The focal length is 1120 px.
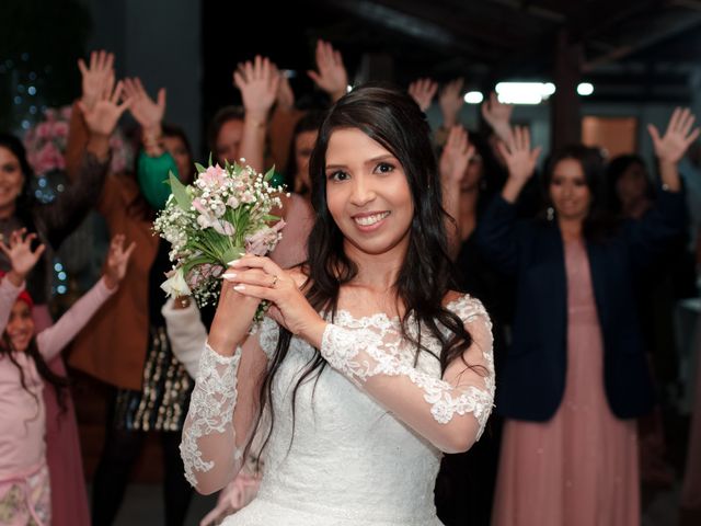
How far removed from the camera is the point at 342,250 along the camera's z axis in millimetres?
2246

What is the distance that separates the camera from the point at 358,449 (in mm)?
2072

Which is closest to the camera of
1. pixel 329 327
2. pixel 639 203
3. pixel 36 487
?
pixel 329 327

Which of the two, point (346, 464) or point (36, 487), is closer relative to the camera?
point (346, 464)

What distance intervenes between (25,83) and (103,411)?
80.7 inches

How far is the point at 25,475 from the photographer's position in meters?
3.26

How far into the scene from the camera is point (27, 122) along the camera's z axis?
6348mm

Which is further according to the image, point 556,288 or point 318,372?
point 556,288

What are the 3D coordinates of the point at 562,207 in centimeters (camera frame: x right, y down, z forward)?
(72, -19, 383)

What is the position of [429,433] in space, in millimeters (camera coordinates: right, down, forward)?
(138, 295, 1940)

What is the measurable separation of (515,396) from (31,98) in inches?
150

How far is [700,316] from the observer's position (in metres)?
4.99

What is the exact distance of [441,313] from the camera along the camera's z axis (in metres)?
2.16

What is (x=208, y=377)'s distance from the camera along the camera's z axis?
1.95m

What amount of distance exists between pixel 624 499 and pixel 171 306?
1663mm

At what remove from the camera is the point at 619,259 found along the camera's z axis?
3.73m

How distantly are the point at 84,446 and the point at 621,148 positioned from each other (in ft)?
29.4

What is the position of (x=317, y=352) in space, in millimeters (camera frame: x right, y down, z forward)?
(-63, 168, 2107)

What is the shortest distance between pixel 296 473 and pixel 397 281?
427 millimetres

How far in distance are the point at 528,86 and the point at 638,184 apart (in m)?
4.03

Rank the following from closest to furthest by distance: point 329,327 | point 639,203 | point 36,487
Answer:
1. point 329,327
2. point 36,487
3. point 639,203

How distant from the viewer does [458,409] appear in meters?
1.94

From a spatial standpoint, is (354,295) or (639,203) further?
(639,203)
